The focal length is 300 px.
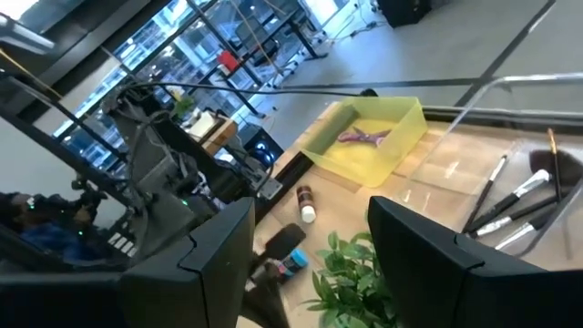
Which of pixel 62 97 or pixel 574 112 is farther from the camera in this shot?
pixel 62 97

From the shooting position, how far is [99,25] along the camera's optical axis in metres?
4.160

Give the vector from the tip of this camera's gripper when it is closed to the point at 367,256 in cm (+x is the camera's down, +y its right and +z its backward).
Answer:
(7.2, 6.4, -17.1)

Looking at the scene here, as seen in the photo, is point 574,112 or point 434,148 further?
point 434,148

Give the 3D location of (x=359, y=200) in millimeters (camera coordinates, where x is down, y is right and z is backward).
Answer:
(74, 131, -557)

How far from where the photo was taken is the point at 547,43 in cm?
175.8

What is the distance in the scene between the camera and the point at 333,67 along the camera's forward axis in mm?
3854

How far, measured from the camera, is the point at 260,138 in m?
2.446

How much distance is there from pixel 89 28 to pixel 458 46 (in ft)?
15.149

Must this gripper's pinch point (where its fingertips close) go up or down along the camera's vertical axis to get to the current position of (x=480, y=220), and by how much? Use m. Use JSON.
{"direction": "down", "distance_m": 0.056}

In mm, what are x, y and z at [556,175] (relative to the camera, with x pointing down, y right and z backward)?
(17, 317, -349)

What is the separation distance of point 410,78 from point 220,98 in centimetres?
308.2

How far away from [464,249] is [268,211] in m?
0.689

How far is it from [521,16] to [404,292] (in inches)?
110.40

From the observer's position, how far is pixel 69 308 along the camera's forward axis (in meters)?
0.034

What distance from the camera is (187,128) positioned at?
215.3 centimetres

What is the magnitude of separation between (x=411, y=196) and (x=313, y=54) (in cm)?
469.2

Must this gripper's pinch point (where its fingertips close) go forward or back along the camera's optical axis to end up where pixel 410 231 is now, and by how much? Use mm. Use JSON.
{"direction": "back", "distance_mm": 32}

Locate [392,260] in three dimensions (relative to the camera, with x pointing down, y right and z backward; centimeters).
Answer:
(2.9, 3.1, -8.8)

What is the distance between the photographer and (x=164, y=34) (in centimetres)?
446.6

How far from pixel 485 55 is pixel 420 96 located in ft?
1.618

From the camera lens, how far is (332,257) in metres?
0.308

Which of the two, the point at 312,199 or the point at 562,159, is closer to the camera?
the point at 562,159

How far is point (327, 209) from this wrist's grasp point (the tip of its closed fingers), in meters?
0.504

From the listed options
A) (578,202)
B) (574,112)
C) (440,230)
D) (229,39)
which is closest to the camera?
(440,230)

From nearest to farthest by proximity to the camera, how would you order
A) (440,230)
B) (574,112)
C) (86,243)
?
(440,230) < (574,112) < (86,243)

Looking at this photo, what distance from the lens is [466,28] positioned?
247.4cm
